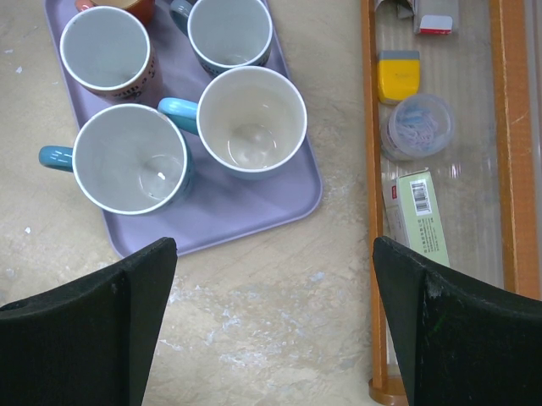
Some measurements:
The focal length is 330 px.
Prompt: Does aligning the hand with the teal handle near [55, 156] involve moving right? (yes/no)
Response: no

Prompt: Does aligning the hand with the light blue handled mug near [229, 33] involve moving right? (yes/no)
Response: no

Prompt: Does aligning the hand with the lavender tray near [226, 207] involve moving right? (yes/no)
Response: no

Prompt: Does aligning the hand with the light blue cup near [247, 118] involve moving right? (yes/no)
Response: no

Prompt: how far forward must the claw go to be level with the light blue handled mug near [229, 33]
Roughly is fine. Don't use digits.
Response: twenty-four centimetres

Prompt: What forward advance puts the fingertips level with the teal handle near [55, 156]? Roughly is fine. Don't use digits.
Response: ten centimetres

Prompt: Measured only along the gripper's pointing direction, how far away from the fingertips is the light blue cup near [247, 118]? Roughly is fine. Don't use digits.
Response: nineteen centimetres

